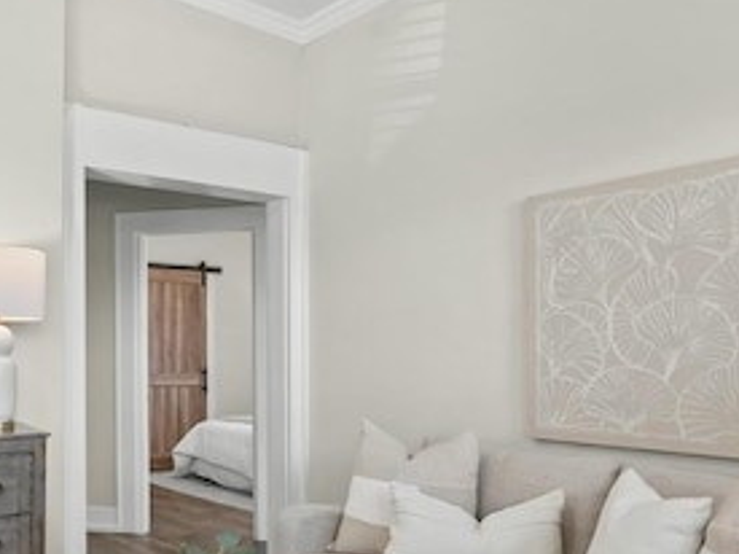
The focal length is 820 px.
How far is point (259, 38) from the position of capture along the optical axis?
4.42 metres

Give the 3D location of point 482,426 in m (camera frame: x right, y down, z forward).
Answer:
(0.46, 0.63, 3.48)

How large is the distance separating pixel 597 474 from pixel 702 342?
54 centimetres

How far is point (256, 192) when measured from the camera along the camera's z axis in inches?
168

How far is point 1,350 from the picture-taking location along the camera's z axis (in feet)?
9.89

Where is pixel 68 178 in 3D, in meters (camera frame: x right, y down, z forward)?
(-1.36, -0.44, 3.58)

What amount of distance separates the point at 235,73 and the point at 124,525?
3.07m

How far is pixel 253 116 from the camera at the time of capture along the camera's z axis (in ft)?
14.3

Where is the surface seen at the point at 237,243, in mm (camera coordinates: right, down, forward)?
(-1479, -356, 8964)

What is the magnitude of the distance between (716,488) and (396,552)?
98 cm

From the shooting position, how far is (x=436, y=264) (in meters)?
3.76

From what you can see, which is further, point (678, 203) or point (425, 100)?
point (425, 100)

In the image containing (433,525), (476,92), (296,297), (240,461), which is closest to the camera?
(433,525)

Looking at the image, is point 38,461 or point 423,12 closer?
point 38,461

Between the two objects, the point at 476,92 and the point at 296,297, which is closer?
the point at 476,92

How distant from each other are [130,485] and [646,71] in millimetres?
4004

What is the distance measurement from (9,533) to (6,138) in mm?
1626

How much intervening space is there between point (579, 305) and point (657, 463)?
2.05 ft

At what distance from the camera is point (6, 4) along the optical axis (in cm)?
336

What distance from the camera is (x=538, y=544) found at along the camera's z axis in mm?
2637

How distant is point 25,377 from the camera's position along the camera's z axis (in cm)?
328

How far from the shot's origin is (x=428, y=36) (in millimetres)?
3919

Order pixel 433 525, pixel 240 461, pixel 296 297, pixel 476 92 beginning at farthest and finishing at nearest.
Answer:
1. pixel 240 461
2. pixel 296 297
3. pixel 476 92
4. pixel 433 525
